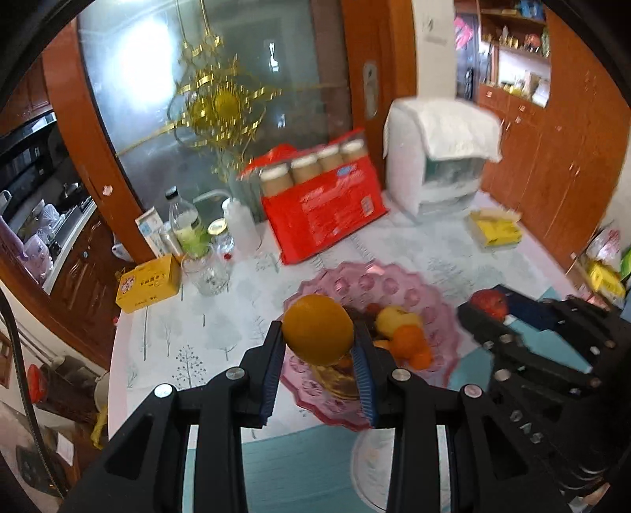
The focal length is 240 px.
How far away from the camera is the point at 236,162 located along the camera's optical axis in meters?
0.546

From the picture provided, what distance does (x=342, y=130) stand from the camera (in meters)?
0.566

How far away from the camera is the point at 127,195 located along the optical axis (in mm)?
464

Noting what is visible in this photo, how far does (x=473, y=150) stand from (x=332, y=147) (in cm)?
32.0

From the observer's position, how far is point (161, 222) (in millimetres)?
534

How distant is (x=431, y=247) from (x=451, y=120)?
0.968 feet

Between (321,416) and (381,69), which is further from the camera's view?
(381,69)

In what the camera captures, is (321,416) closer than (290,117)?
Yes

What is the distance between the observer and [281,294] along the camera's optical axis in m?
0.479

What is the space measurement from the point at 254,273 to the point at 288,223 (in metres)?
0.142

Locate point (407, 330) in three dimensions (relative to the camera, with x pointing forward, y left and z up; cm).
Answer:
(29.5, -12.3, -8.2)

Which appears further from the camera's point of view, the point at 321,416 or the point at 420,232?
the point at 420,232

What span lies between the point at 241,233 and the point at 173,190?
0.187m

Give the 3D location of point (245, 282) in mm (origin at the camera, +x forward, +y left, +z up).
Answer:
(510, 147, -32)

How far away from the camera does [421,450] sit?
4.3 centimetres

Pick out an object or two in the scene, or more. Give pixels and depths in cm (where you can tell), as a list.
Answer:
- white appliance (437, 158): 39.4 cm
- yellow box (150, 282): 47.9 cm
- yellow fruit (394, 316): 33.7 cm
- bottle (187, 225): 48.8 cm
- pink glass fruit bowl (355, 282)
- yellow pack (495, 231): 45.1 cm

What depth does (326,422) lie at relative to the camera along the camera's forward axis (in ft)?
0.822

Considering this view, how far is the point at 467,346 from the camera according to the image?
0.350 m
